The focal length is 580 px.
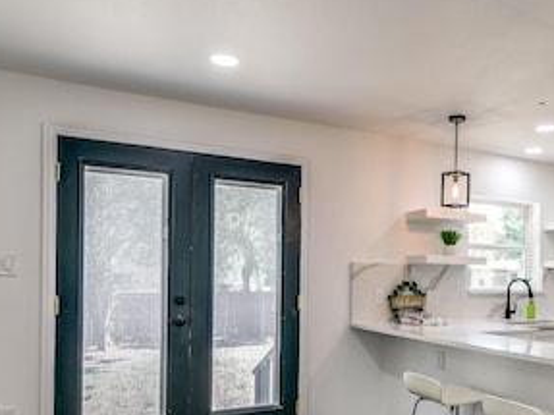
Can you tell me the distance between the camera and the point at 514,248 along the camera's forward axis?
521 centimetres

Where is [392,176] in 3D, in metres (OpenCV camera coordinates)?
(0.95, -0.24, 4.67)

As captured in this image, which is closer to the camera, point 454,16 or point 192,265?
point 454,16

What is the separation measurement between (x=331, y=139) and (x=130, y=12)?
200cm

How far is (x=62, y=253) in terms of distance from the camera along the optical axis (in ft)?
12.3

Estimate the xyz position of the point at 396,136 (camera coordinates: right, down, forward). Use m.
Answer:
(0.97, -0.56, 4.68)

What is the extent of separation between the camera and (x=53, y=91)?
3868 mm

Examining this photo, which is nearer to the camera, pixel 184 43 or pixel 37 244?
pixel 184 43

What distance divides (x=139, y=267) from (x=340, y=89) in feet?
5.53

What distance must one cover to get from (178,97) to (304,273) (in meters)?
1.44

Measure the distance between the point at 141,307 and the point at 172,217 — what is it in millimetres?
614

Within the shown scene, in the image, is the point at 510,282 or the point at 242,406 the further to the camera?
the point at 510,282

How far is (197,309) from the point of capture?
3.99m

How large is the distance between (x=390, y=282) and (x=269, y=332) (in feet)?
3.49

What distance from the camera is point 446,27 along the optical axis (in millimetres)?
2706

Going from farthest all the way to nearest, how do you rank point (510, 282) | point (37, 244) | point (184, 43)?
point (510, 282), point (37, 244), point (184, 43)

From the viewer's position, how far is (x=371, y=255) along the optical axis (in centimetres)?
452

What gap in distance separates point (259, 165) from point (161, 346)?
1.40m

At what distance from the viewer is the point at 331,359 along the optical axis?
431 cm

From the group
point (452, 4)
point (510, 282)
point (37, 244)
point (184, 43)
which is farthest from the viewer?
point (510, 282)

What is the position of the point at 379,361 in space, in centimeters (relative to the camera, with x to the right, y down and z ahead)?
(81, 123, 447)

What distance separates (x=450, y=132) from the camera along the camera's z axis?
14.6 ft

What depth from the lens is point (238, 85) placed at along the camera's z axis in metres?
3.74
